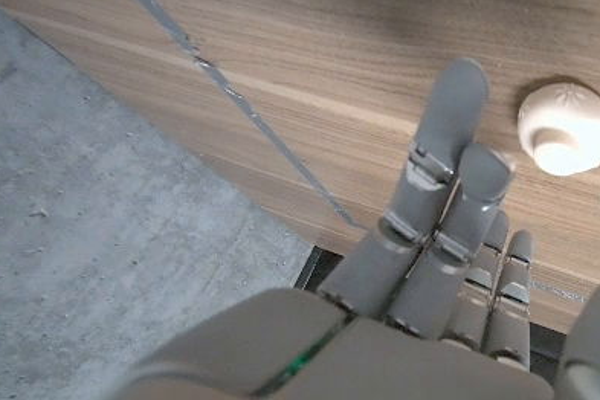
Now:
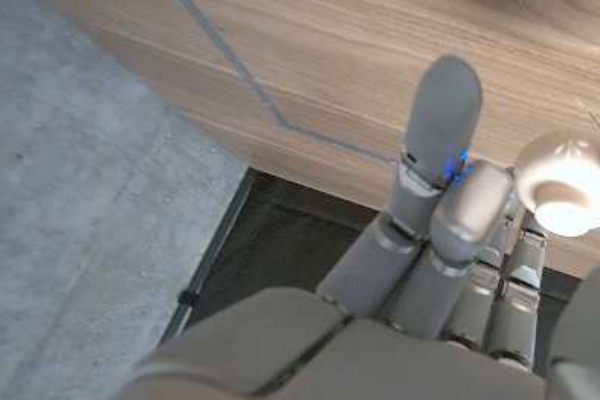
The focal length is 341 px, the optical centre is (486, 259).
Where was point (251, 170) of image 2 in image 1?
[316, 248]
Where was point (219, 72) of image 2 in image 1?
[298, 186]
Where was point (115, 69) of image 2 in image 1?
[214, 179]
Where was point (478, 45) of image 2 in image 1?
[545, 186]
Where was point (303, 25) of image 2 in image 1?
[376, 163]
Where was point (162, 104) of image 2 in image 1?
[248, 202]
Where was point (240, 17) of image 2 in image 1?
[322, 155]
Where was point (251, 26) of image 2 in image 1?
[330, 161]
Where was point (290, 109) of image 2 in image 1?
[357, 213]
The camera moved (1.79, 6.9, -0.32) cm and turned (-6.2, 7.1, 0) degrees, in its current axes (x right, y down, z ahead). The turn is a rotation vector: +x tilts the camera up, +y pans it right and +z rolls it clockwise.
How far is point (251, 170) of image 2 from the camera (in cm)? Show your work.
Match in image 1: (316, 248)
Lens distortion: small, but non-square pixels can throw off triangulation
Depth by eye ≈ 73.1 cm
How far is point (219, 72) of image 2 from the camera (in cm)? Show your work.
Match in image 1: (298, 186)
Lens distortion: small, but non-square pixels can throw off triangulation
Depth by eye ≈ 39.5 cm
